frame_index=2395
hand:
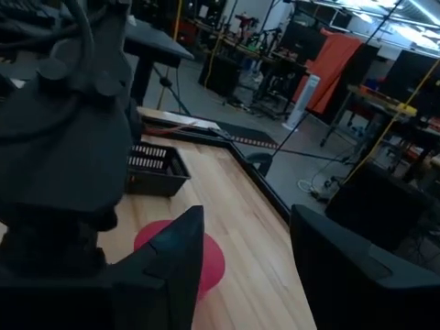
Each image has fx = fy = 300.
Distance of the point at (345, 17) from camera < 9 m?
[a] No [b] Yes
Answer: b
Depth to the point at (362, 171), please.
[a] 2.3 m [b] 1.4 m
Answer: a
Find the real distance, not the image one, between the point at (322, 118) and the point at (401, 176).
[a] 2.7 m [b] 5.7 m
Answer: a
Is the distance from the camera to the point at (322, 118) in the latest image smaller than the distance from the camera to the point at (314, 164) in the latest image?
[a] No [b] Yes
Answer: a
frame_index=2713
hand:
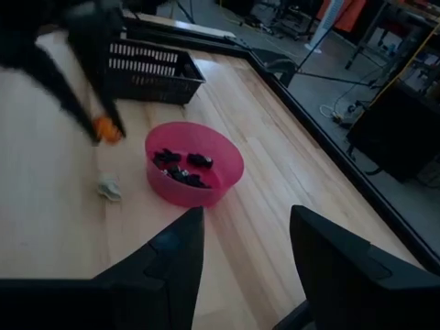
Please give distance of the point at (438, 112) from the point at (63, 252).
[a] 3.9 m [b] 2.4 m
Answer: b
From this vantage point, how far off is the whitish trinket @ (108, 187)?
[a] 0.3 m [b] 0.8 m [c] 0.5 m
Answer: a
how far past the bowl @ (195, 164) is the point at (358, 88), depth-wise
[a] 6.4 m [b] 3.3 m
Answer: b
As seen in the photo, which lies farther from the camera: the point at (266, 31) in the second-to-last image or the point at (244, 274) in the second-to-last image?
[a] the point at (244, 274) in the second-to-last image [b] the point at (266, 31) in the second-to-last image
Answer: b
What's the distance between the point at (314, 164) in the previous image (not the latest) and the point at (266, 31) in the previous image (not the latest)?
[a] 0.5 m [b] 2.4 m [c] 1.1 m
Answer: b
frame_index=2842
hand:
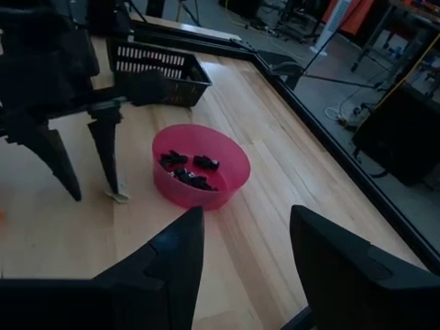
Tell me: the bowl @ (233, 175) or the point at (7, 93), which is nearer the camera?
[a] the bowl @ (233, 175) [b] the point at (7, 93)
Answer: b
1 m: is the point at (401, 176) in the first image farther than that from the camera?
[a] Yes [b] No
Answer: a
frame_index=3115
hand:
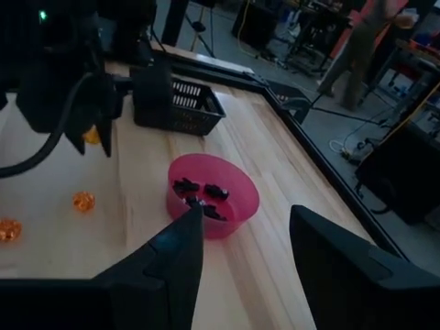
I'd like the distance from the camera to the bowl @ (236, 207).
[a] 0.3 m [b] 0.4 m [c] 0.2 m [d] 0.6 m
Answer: b
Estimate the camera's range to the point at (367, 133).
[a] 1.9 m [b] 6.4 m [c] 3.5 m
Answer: c
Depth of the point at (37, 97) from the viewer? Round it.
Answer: 0.2 m
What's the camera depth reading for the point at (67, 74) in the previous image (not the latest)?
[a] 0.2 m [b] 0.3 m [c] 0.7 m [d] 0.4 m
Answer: a
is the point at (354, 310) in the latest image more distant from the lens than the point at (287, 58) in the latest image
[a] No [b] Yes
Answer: a
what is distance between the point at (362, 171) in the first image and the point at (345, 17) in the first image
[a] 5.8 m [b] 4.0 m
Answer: b
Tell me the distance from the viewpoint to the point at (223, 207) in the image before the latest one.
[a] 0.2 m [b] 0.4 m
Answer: b
